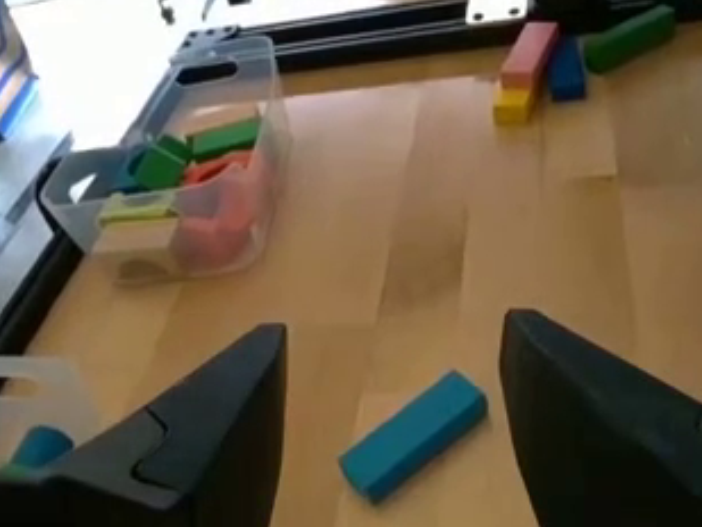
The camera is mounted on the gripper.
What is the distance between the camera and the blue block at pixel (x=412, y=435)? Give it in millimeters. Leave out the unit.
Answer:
361
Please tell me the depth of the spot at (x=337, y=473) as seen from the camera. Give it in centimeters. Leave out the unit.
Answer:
37.2
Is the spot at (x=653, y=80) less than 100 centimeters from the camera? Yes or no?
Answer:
Yes.
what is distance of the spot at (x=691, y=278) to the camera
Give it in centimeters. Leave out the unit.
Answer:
40.9
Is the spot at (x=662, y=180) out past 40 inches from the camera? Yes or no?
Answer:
No.
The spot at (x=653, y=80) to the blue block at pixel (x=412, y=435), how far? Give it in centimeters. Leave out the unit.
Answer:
34.3
